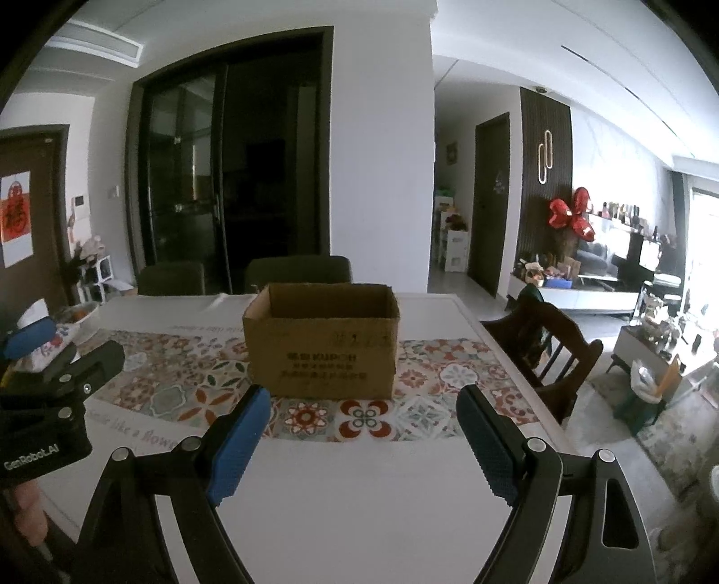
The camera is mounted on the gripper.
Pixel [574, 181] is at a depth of 2.02 meters.
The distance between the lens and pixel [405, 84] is 1.20 meters.
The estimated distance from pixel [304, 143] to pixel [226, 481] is 1.82 meters.
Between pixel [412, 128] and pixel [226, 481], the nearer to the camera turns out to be pixel [226, 481].
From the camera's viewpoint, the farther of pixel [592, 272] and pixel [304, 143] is pixel [592, 272].
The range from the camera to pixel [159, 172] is 1.41 meters.
